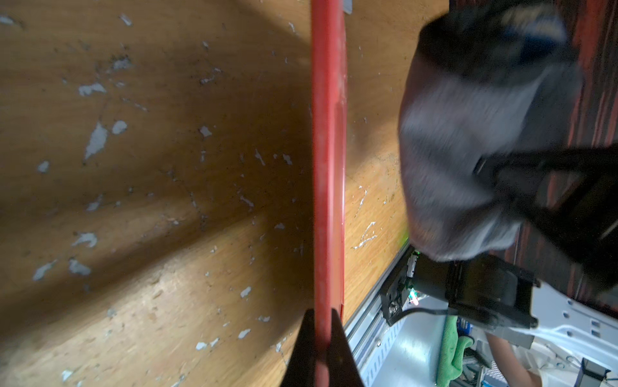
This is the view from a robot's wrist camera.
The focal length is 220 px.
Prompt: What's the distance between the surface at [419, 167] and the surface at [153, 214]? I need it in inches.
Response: 6.9 inches

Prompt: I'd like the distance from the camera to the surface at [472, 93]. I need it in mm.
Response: 138 millimeters

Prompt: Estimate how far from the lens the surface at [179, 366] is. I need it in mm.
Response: 128 millimeters

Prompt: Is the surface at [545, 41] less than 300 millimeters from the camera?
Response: yep

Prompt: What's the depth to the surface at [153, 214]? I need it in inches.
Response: 4.4 inches

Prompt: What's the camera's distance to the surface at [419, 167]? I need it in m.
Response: 0.168 meters

